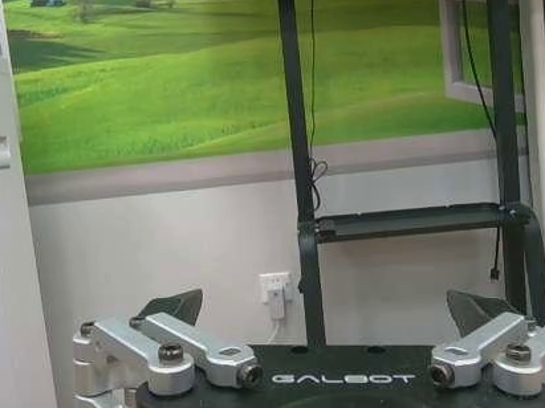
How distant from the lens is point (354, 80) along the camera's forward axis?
54.27 inches

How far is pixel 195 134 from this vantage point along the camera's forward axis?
1417 mm

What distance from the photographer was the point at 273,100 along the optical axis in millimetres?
1396

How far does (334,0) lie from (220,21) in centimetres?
30.9

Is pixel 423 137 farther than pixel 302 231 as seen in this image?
Yes

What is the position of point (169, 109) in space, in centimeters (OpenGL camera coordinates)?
(-27.9, 25.7, -141.1)

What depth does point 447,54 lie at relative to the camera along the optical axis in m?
1.358

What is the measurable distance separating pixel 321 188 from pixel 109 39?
0.698m

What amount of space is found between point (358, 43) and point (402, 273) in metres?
0.649

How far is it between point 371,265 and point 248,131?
506 millimetres

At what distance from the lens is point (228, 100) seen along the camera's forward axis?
55.14 inches

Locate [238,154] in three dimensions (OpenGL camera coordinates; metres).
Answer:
(-0.093, 0.136, -1.421)

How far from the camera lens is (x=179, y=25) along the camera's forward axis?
1.378 meters

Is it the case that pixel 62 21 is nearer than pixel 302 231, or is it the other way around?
pixel 302 231

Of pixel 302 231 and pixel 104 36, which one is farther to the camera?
pixel 104 36

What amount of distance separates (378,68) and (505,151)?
0.395m

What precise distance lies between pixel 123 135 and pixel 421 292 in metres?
0.932

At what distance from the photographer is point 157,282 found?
1484 mm

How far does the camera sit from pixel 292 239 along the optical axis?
4.753ft

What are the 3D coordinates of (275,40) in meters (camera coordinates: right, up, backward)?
(0.007, 0.438, -1.372)

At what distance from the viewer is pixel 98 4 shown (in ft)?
4.522
